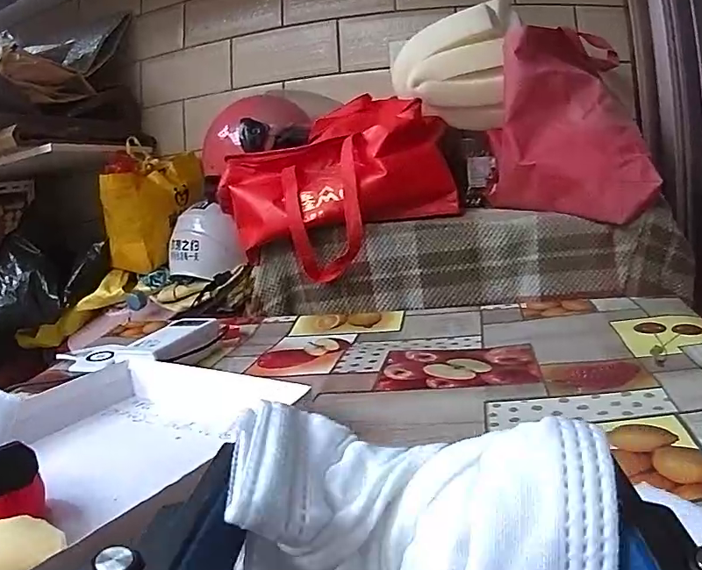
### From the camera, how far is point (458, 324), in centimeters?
68.8 centimeters

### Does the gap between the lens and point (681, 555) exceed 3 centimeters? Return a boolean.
true

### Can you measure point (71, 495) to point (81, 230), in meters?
1.172 meters

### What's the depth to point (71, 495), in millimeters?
342 millimeters

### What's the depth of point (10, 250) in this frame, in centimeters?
109.2 centimeters

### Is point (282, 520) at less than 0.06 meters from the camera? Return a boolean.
false

